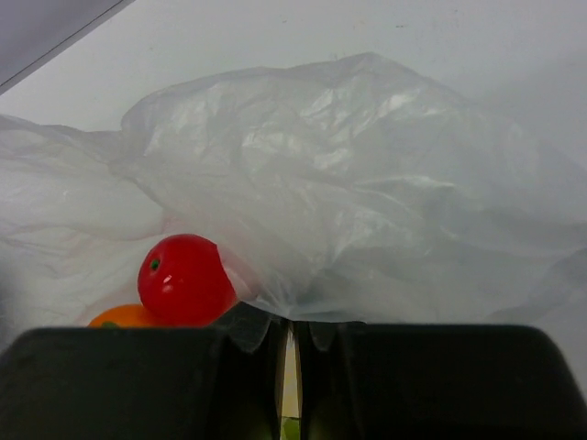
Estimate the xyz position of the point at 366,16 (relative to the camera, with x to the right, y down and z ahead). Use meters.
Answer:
(0.067, -0.182, 0.325)

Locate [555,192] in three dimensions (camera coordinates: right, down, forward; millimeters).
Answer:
(199, -21, 275)

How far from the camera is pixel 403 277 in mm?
264

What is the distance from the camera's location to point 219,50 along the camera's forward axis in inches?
14.70

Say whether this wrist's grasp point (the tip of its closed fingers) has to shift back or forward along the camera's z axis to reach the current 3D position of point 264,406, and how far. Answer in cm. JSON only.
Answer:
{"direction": "back", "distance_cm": 6.9}

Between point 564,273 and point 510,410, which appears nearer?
point 510,410

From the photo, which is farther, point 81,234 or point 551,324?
point 81,234

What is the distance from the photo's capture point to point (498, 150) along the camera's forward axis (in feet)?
0.921

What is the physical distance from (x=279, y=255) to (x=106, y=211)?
0.205 meters

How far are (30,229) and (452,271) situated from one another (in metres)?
0.421

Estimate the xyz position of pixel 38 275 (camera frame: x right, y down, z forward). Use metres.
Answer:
(-0.276, 0.060, 0.391)

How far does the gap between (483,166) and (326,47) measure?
0.173 meters

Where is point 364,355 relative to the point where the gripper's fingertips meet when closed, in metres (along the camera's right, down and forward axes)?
(0.008, -0.006, -0.110)

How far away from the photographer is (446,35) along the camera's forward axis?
0.300m

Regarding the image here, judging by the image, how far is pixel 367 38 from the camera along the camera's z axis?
1.051 feet

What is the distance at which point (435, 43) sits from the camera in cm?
30.2

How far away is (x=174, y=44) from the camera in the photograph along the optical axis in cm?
39.8

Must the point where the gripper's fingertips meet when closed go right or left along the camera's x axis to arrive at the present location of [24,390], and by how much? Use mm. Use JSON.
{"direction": "left", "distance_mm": 23}

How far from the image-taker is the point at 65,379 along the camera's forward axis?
32mm

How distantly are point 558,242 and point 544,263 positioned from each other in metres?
0.020

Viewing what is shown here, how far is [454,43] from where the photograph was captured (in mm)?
297

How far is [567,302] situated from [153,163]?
1.147 ft

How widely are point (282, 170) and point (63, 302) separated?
0.888 feet

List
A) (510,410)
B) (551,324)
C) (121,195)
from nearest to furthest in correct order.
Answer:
1. (510,410)
2. (551,324)
3. (121,195)

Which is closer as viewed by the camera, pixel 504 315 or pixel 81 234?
pixel 504 315

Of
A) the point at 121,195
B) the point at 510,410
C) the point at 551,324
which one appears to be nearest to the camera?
the point at 510,410

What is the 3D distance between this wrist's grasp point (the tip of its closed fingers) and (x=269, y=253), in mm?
137
